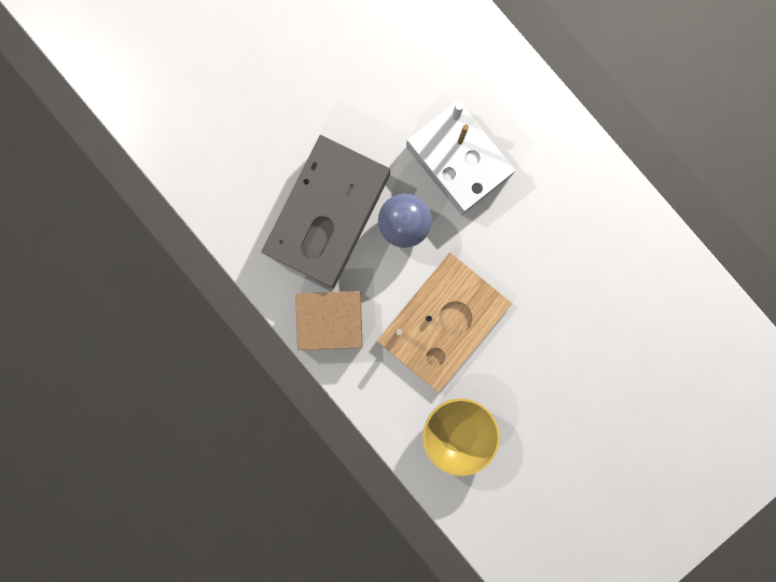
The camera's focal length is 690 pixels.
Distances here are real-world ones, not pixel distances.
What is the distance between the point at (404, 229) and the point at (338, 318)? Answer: 0.150 metres
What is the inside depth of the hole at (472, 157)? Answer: 0.003 metres
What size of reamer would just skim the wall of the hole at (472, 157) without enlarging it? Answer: 0.021 metres
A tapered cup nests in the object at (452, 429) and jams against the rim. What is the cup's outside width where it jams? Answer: 0.096 metres
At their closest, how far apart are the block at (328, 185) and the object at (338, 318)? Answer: 0.006 metres
